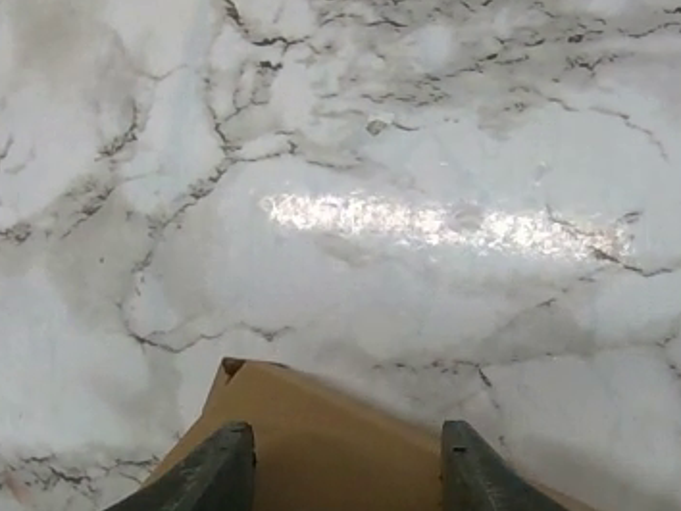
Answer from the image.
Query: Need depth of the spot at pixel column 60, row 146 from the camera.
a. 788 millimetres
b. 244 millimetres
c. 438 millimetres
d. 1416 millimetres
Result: b
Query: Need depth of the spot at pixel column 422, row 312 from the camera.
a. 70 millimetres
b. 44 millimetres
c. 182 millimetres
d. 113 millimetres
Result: c
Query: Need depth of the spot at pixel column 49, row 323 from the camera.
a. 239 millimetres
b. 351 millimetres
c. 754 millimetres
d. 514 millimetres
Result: a
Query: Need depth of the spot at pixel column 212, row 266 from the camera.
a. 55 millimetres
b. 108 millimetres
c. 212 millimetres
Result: c
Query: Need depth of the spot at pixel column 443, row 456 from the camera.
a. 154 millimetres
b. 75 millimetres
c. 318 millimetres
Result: a
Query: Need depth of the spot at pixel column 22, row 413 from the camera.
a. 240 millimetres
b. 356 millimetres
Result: a
